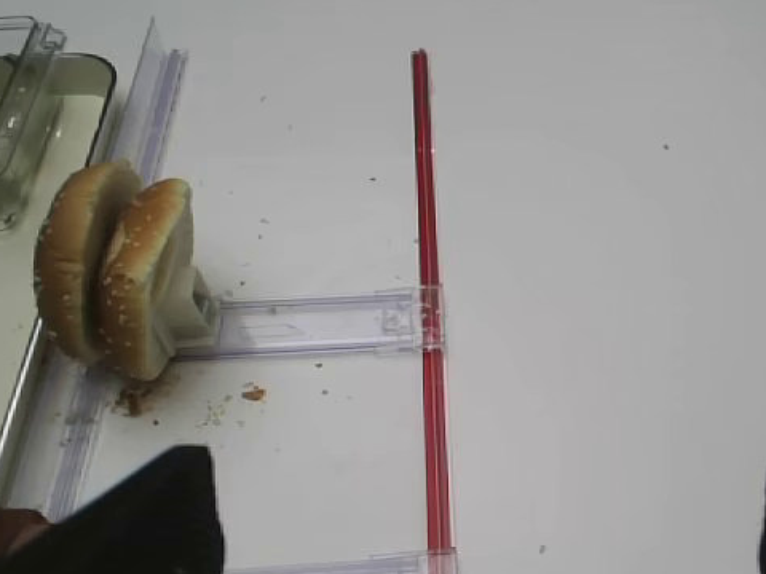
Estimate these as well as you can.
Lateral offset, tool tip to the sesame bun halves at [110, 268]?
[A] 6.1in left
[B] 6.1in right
A
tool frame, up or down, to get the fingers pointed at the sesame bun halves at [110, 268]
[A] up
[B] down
B
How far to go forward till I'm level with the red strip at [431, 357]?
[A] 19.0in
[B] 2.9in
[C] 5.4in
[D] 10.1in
D
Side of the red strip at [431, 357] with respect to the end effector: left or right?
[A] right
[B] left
B
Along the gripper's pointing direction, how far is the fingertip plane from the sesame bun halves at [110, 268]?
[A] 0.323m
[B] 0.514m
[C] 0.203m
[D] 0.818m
C
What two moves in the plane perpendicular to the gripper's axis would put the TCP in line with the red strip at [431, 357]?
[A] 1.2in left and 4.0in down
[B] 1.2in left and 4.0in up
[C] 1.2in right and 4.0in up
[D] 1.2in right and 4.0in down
A
